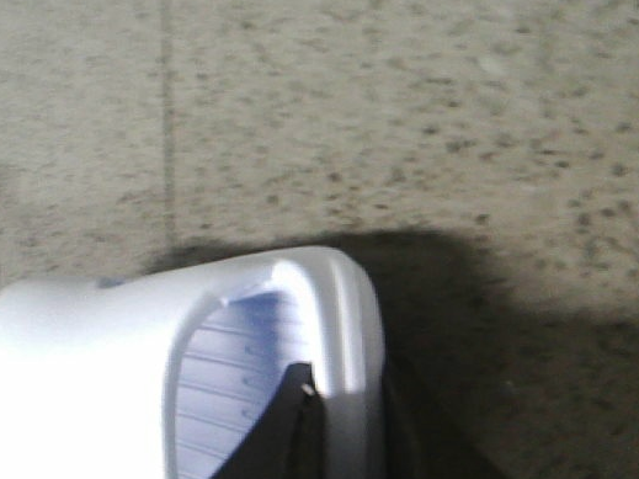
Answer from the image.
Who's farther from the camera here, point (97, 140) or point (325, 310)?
Point (97, 140)
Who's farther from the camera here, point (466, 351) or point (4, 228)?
Point (4, 228)
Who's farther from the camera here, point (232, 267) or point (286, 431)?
Point (232, 267)
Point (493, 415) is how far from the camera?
129 mm
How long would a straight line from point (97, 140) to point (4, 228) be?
95 mm
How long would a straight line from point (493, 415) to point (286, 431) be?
61 mm
